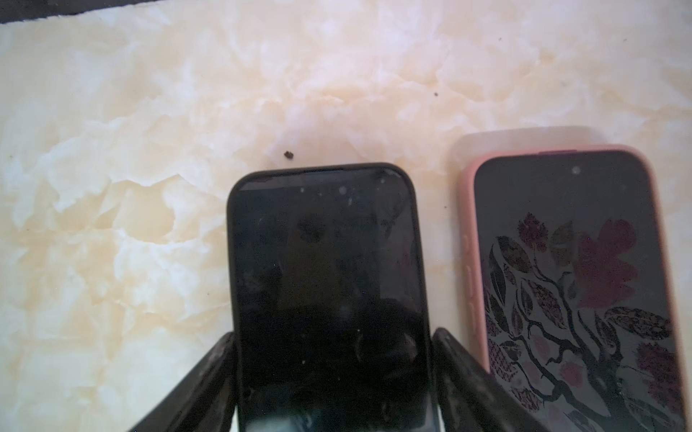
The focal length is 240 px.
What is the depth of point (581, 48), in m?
0.116
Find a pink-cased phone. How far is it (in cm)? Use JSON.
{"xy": [572, 280], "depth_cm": 9.6}
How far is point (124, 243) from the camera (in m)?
0.113
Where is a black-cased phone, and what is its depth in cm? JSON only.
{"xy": [325, 261], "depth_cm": 9.5}
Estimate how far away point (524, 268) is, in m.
0.097
